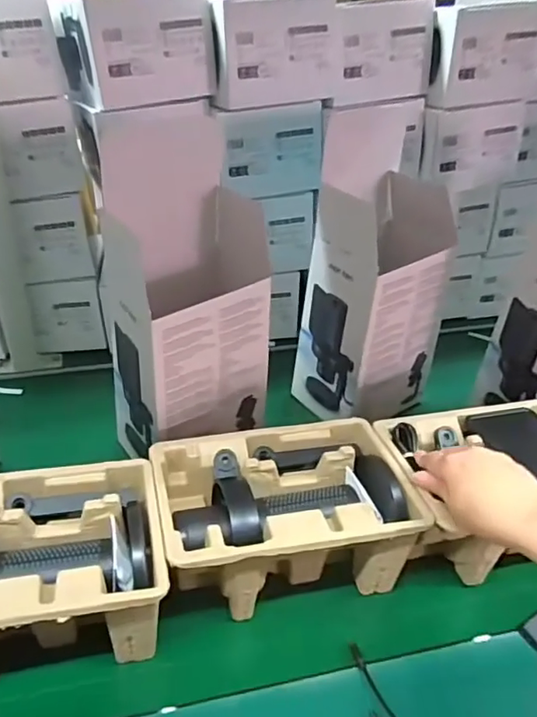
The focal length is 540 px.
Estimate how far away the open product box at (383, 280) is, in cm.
68.1
